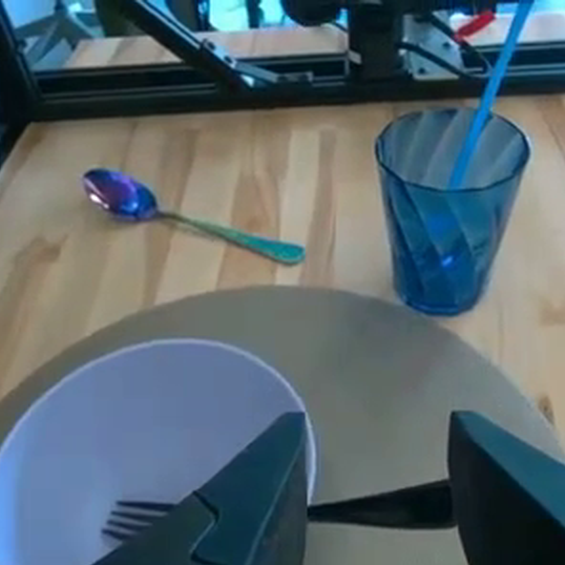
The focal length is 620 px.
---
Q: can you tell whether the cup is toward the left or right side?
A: right
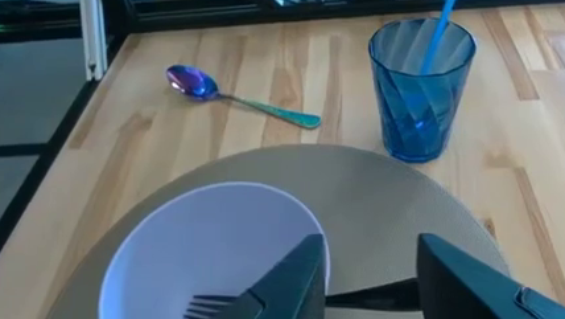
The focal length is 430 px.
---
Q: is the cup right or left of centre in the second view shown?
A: right
